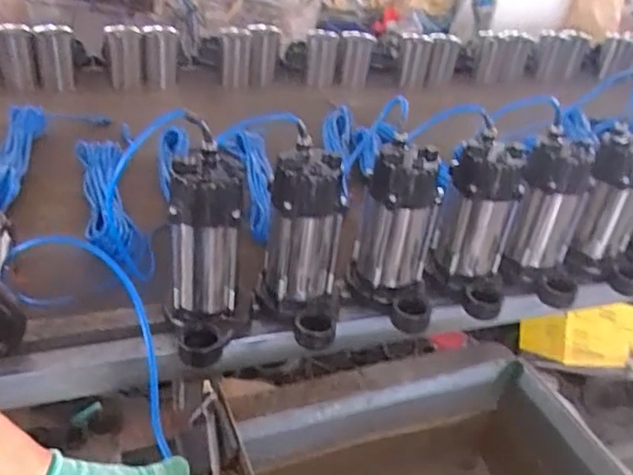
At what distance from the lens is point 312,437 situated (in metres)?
0.772

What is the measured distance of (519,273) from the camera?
96.8 centimetres

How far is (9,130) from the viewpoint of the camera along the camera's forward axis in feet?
3.714

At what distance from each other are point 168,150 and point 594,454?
2.788 feet

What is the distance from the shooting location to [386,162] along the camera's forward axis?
29.98 inches

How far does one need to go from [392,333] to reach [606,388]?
4.094 ft

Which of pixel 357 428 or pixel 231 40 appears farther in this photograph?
pixel 231 40

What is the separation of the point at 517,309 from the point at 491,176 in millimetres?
254

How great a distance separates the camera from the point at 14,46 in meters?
1.395

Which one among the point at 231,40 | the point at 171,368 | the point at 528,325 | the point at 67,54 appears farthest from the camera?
the point at 528,325

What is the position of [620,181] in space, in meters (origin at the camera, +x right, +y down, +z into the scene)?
(0.453, -0.083, 0.901)

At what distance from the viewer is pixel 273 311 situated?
84.8 centimetres

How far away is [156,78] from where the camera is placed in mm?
1492

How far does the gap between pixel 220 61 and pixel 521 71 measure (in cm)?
95.1

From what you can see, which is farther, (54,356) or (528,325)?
(528,325)

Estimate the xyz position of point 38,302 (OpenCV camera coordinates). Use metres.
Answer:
(-0.374, 0.087, 0.792)

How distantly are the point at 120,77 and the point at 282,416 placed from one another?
116.8 cm

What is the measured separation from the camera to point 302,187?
754 mm

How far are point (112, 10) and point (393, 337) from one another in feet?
7.376

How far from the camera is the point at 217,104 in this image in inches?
59.58

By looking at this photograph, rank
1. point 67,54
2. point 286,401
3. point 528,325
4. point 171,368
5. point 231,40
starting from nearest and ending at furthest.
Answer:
point 286,401, point 171,368, point 67,54, point 231,40, point 528,325

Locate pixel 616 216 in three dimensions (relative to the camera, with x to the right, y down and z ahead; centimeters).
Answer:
(48.2, -3.4, 97.1)

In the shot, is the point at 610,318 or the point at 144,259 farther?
the point at 610,318
